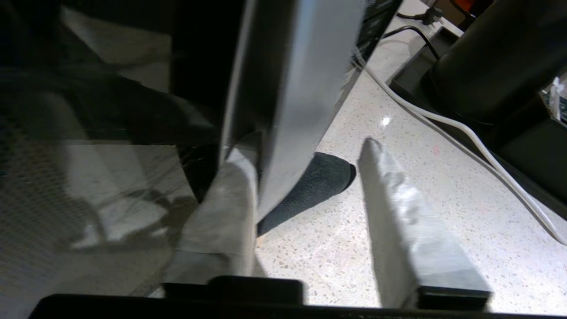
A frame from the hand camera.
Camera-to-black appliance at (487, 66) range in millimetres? 342 millimeters
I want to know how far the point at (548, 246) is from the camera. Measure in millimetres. 346 millimeters
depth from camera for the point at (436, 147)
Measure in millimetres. 378 millimeters
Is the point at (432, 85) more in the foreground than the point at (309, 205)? no
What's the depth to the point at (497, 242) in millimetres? 329 millimeters
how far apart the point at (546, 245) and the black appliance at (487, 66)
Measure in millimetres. 233 millimeters
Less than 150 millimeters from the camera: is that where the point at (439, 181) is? no
